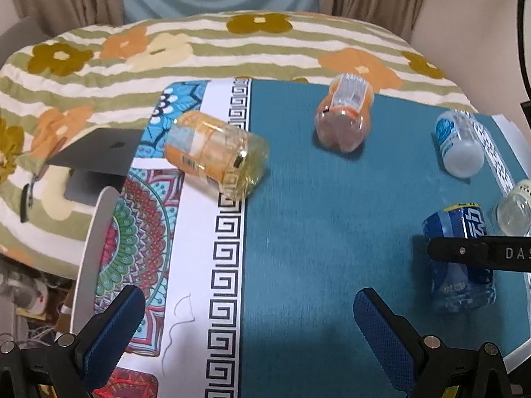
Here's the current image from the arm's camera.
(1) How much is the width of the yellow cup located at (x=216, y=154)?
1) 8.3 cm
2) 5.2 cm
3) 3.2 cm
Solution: 2)
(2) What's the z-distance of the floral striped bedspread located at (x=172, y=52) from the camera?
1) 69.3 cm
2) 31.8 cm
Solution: 1)
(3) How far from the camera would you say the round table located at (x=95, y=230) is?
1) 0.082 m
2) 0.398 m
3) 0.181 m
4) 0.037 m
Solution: 3)
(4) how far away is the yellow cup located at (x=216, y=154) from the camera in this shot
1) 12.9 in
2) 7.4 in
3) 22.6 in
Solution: 2)
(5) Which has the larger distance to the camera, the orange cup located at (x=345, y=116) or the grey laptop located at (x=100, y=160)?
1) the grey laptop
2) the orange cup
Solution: 1)
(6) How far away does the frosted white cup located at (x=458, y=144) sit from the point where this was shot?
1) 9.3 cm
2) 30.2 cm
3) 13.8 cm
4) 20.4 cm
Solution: 4)
